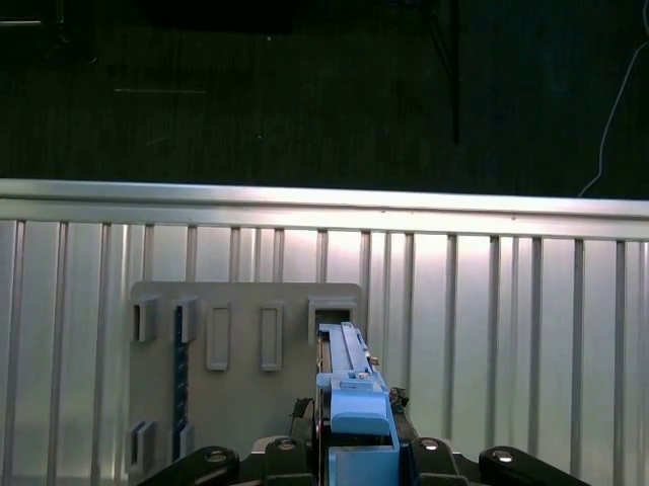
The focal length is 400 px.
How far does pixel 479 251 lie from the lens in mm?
371

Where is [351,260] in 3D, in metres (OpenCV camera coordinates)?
(0.026, 0.011, 0.368)

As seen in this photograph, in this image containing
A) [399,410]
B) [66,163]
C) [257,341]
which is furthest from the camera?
[66,163]

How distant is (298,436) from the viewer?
12.5 centimetres

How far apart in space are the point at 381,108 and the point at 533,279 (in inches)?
36.29

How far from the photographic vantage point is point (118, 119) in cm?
117.8

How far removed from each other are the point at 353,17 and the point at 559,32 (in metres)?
0.62

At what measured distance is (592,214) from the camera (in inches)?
14.59

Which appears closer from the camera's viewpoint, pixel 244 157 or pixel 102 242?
pixel 102 242

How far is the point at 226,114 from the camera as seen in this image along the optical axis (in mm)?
1178

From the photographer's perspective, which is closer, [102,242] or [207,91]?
[102,242]

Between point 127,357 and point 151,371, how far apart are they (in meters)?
0.03

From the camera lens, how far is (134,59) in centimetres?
117.7

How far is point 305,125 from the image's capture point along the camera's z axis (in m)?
1.18

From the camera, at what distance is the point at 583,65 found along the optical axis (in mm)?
1196

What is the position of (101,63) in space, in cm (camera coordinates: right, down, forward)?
(-65.4, -54.9, 117.6)

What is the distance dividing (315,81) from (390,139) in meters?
0.28

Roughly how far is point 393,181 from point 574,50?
0.68 metres

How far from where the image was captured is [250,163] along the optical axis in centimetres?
117.9

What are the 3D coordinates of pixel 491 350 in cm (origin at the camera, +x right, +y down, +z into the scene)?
(15.5, 9.4, 36.9)

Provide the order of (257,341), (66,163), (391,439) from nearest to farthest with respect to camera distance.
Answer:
(391,439)
(257,341)
(66,163)

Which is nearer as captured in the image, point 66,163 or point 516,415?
point 516,415

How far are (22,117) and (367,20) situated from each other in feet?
3.48
